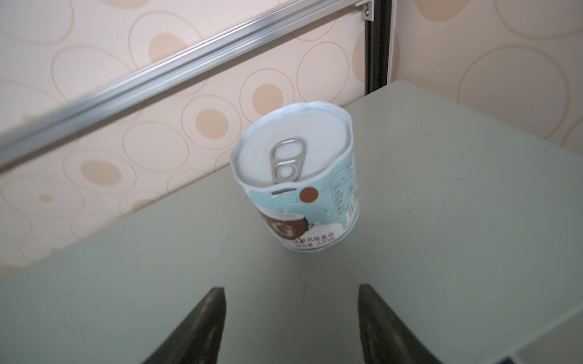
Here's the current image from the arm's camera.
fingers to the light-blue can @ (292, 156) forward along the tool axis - 0.043 m
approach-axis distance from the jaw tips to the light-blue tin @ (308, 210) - 0.026 m
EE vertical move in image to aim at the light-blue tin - up
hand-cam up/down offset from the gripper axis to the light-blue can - up by 0.048 m
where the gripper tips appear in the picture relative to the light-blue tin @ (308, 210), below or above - below
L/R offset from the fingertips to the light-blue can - right by 0.002 m
